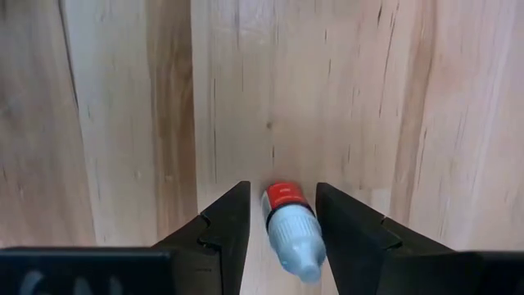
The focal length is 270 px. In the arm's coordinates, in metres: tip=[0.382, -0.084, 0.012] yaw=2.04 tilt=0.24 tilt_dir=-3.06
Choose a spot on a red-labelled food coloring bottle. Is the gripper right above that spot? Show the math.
Red-labelled food coloring bottle: pixel (290, 229)
Spot straight below the gripper: (288, 196)
Error right in the image ≈ -0.004 m
Error up in the image ≈ -0.004 m
Image right, in the arm's axes = (cos(yaw), sin(yaw)) = (cos(2.04), sin(2.04)) = (-0.452, 0.892)
Image up, in the arm's axes = (-sin(yaw), cos(yaw)) = (-0.892, -0.452)
Move = error right * image right + error up * image up = -0.004 * (-0.452, 0.892) + (-0.004) * (-0.892, -0.452) = (0.005, -0.002) m
Goal = tip + move = (0.382, -0.084) + (0.005, -0.002) = (0.387, -0.086) m
Length of the move = sqrt(0.005^2 + (-0.002)^2) = 0.005 m
Lined up (within 0.02 m)? 0.005 < 0.02, so yes
